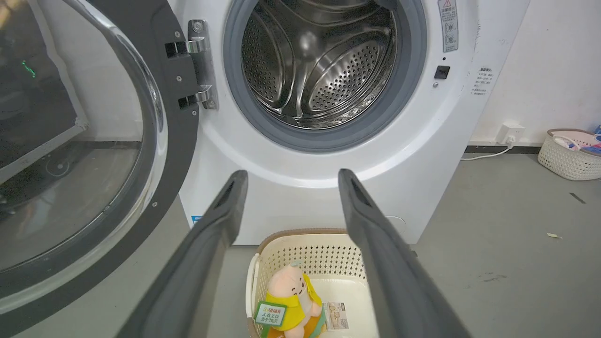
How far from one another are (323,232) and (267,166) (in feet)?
0.623

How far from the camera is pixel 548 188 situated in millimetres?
869

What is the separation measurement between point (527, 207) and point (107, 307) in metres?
1.313

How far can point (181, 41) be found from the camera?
1.014 ft

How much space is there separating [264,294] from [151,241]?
0.417 meters

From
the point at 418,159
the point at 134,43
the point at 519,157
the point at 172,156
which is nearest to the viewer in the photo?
the point at 134,43

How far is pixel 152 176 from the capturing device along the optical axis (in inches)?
10.61

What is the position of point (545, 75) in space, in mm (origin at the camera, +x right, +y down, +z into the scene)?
(1055, -375, 891)

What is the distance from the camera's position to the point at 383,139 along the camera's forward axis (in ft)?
1.505

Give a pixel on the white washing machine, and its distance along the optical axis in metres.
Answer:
(422, 154), 0.458 metres

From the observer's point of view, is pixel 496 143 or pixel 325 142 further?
pixel 496 143

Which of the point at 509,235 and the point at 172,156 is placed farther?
the point at 509,235

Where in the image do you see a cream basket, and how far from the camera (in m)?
(281,244), 0.505 m

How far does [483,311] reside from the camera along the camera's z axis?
1.667 ft

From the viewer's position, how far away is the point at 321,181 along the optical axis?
19.91 inches

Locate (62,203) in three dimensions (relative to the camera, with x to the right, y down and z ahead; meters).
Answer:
(-0.268, 0.046, 0.253)

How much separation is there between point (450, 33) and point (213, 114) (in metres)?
0.424

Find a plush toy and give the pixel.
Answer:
(291, 294)

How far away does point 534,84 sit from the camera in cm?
91.2

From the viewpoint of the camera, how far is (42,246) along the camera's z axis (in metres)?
0.245
